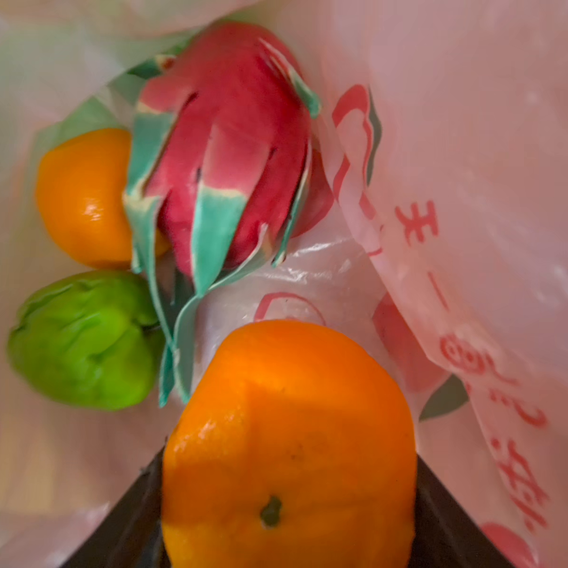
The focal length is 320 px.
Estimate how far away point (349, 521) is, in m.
0.07
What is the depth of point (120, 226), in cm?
16.0
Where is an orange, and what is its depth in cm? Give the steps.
Position in the image: (285, 419)
Edge pixels: (167, 443), (415, 443)
Size in pixels = 415 - 167 = 248 px
Real size ≈ 6.0 cm
Depth = focal length × real size / size in pixels = 320 × 6.0 / 248 = 7.7 cm
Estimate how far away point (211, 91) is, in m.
0.13
